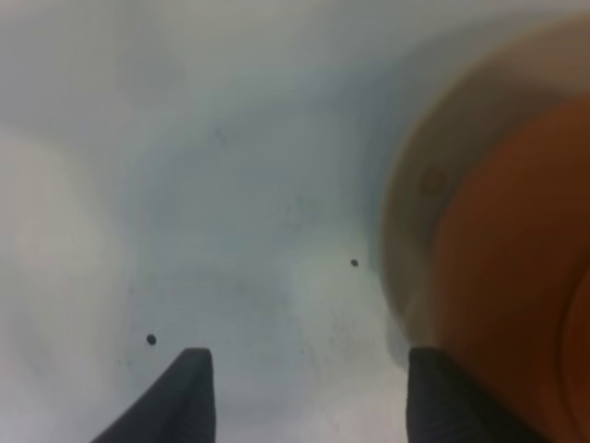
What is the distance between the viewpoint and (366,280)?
0.163 metres

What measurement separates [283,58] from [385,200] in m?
0.047

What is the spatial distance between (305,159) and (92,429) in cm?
11.8

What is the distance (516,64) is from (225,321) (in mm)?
109

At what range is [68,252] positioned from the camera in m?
0.172

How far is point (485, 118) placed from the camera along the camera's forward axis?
0.144m

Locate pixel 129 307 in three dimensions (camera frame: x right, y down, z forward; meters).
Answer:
(-0.051, 0.028, 0.175)

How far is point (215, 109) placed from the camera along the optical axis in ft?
0.507

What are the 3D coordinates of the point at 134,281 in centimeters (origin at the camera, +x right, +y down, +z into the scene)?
(-4.9, 1.9, 17.2)

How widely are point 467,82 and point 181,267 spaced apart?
3.78 inches

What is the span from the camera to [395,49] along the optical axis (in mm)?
144

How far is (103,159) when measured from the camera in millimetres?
162

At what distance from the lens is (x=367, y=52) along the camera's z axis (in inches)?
5.72

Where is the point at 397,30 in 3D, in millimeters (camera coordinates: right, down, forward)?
(26, -48, 143)

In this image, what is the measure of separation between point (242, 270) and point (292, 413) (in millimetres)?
51

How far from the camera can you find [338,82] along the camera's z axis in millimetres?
148

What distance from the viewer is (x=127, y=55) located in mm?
153
